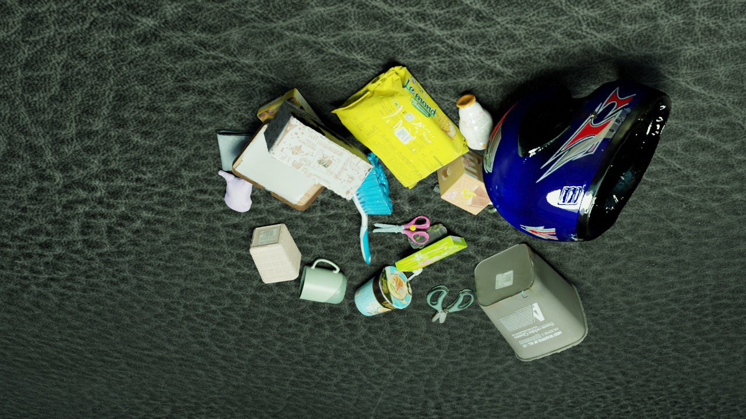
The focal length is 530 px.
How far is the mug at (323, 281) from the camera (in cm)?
134.0
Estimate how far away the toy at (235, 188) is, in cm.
114.7
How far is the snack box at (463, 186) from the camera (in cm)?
108.7
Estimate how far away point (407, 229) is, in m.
1.220
